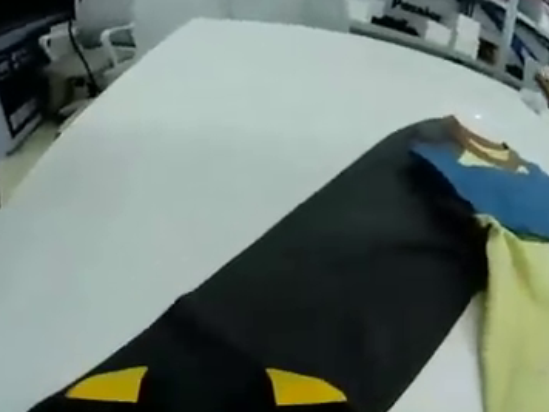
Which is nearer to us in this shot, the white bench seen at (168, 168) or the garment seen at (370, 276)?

Closer: the garment

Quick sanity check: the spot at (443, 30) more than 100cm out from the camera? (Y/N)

Y

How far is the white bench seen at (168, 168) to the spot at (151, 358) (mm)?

~148mm

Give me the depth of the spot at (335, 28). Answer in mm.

About 1044mm.

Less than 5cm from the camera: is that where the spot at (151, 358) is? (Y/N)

N

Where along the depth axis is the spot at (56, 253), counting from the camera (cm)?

15.5cm or so.

